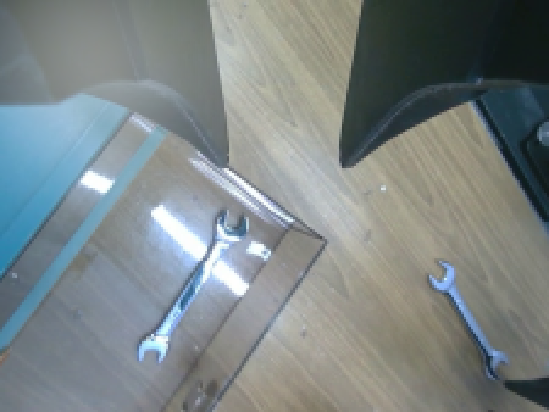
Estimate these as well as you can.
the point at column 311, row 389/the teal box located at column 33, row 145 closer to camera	The teal box located at column 33, row 145.
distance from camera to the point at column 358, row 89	11.7 centimetres.
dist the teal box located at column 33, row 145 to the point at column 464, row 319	43.2 centimetres.
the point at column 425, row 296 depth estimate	36.8 centimetres.
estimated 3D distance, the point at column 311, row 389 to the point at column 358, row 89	31.5 centimetres.
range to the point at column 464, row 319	38.2 centimetres.
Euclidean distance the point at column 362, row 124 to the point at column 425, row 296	31.8 centimetres.
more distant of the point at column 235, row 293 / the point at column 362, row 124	The point at column 235, row 293.
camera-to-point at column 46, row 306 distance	26.8 centimetres.
